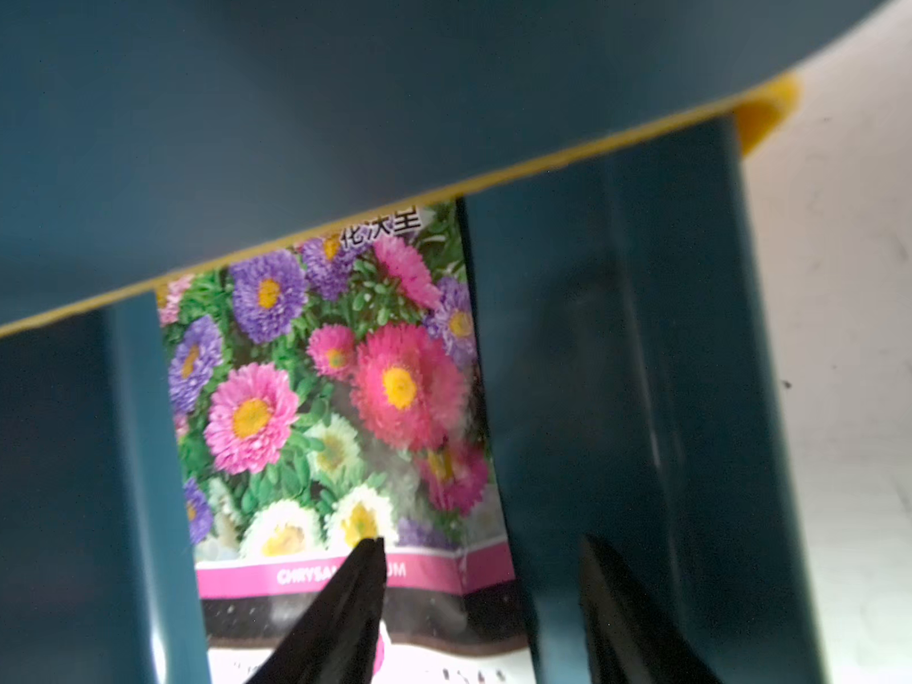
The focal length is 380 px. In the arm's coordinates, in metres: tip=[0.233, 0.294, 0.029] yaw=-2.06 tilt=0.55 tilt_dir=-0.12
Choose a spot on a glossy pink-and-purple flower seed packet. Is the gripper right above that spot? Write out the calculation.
Glossy pink-and-purple flower seed packet: at (330, 428)
Spot straight below the gripper: (493, 528)
Gap right in the picture ≈ -0.051 m
Gap up in the picture ≈ 0.025 m
Picture right, in the arm's axes = (cos(yaw), sin(yaw)) = (cos(-2.06), sin(-2.06)) = (-0.470, -0.883)
Picture up, in the arm's axes = (-sin(yaw), cos(yaw)) = (0.883, -0.470)
Move = gap right × picture right + gap up × picture up = -0.051 × (-0.470, -0.883) + 0.025 × (0.883, -0.470) = (0.046, 0.033) m
Target = tip + move = (0.233, 0.294) + (0.046, 0.033) = (0.279, 0.327) m
Length of the move = √(0.046² + 0.033²) = 0.057 m
Lined up (within 0.02 m)? 0.057 ≥ 0.02, so no
